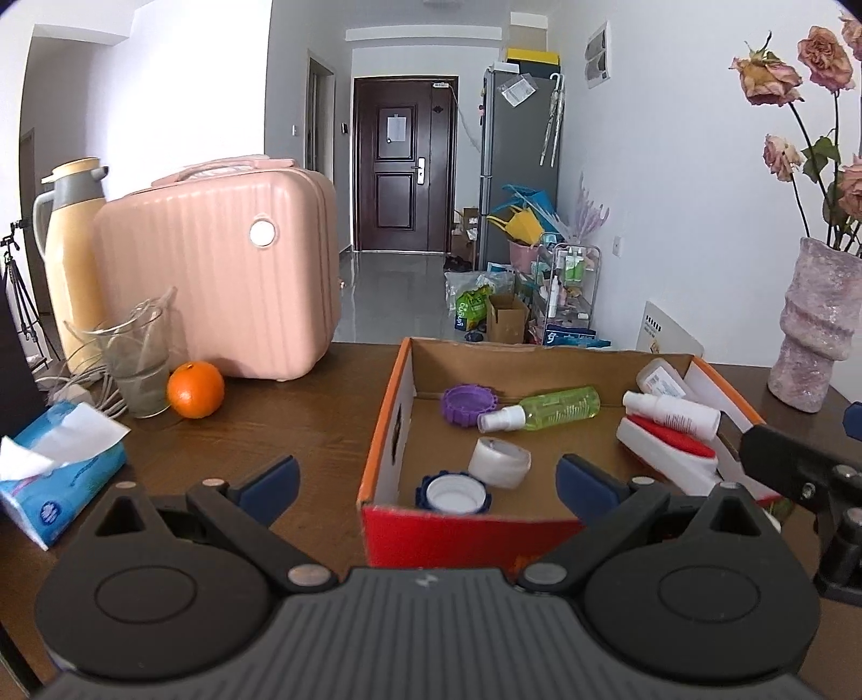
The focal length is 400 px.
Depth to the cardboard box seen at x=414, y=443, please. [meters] 0.363 meters
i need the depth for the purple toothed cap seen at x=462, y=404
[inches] 15.2 inches
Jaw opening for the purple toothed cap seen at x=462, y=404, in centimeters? 5.3 centimeters
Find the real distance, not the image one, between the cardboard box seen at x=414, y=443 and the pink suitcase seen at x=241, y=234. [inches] 10.4 inches
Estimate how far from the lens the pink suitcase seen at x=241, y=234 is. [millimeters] 356 millimeters
